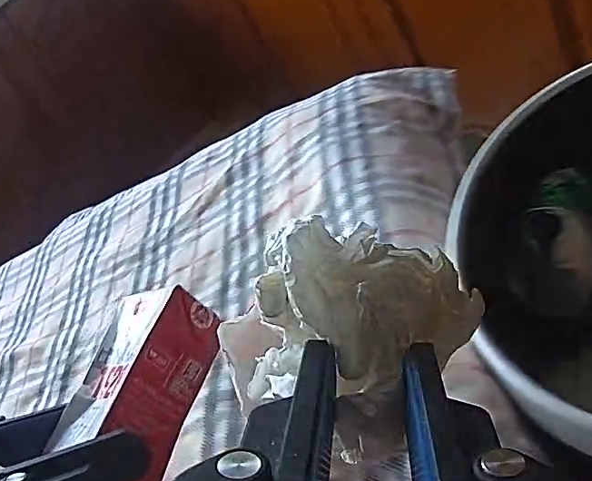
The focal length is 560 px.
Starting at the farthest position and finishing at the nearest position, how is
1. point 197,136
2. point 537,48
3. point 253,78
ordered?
point 197,136, point 253,78, point 537,48

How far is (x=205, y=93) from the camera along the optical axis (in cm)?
164.9

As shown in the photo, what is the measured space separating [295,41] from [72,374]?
2.944 feet

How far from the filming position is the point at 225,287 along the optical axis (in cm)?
31.8

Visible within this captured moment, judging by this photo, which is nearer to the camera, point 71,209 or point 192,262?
point 192,262

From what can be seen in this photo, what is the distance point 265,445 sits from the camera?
9.1cm

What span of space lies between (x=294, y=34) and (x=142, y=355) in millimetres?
976

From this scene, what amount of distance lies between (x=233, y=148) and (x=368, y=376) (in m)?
0.330

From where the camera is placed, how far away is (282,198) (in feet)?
1.103

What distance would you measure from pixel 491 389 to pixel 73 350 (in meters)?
0.285

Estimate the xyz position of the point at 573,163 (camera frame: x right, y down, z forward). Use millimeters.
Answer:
(137, -37, 251)

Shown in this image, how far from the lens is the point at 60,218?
154.1cm

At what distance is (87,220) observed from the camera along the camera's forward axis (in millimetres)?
494

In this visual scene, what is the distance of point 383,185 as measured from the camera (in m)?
0.282

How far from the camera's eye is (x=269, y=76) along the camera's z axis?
4.209ft

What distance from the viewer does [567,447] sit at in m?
0.162

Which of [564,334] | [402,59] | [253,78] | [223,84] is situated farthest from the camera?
[223,84]

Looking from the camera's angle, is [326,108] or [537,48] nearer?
[326,108]

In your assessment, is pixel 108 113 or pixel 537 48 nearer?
pixel 537 48

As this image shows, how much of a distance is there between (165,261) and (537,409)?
0.901 feet

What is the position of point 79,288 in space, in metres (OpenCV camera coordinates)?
(-0.171, 0.038, 0.417)

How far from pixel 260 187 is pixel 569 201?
19.5 centimetres

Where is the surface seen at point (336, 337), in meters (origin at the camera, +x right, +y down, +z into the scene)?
(0.009, 0.021, 0.121)
